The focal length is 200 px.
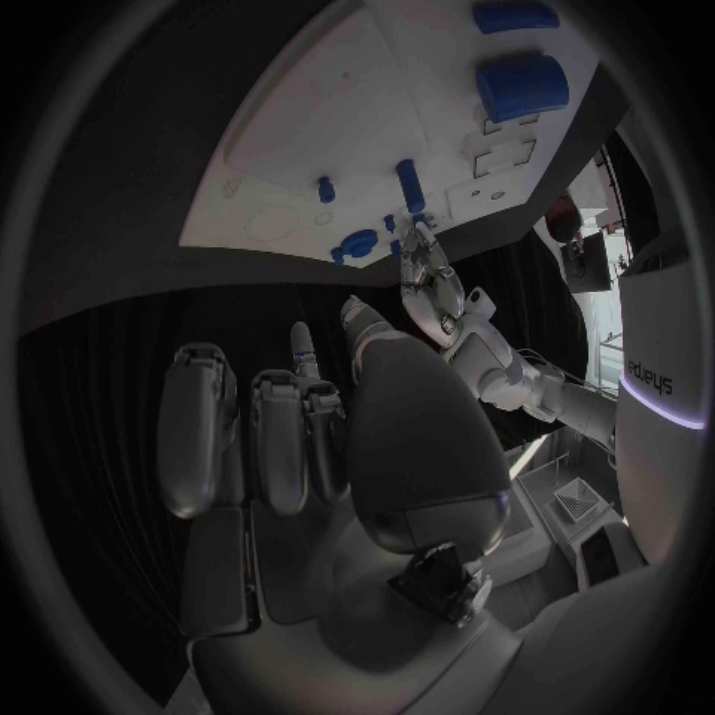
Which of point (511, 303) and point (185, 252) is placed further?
point (511, 303)

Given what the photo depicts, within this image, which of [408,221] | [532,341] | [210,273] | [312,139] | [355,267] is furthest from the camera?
[532,341]

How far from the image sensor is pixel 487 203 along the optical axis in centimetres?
24.2

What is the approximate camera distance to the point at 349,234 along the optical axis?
0.282 m

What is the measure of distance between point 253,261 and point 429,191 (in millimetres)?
255

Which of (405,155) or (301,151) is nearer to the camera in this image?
(301,151)

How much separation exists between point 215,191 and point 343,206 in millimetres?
129

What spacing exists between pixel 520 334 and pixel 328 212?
59.48 inches

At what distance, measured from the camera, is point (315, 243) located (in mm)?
275

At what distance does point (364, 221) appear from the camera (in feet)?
0.828

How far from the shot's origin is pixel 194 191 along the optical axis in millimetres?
108

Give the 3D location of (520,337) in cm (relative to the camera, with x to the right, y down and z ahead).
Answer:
(118.2, -10.9, 111.2)

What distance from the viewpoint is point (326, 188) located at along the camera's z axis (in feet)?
0.447

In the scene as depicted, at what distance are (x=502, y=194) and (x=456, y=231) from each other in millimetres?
167

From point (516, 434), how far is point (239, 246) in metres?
1.541

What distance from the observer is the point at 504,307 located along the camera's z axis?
1.170m

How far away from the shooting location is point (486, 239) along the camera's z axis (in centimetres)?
46.2

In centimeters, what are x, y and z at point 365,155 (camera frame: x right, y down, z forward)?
(1.0, -12.3, 12.3)

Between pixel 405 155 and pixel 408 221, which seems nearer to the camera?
pixel 405 155

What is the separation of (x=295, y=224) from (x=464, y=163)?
0.201m

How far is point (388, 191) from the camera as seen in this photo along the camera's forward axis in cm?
18.4

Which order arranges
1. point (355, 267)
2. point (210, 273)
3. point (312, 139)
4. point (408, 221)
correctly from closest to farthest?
point (312, 139) → point (210, 273) → point (408, 221) → point (355, 267)

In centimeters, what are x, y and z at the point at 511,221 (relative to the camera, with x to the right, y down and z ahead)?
(38.6, -26.4, 35.1)
